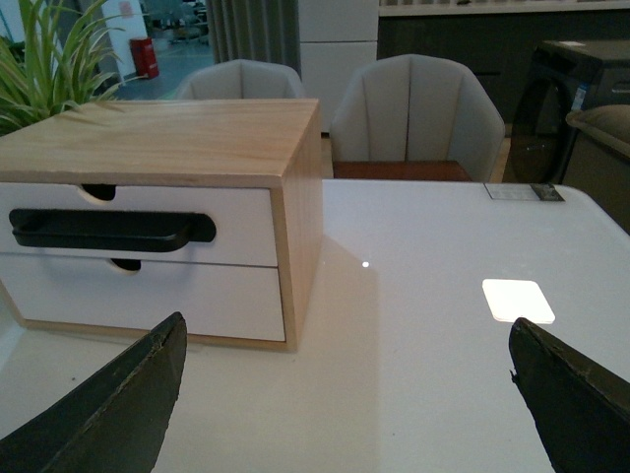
How long would the handle seen at x=156, y=232 be if I held it up to a ruler? I need it in inches. No need to be exact. 7
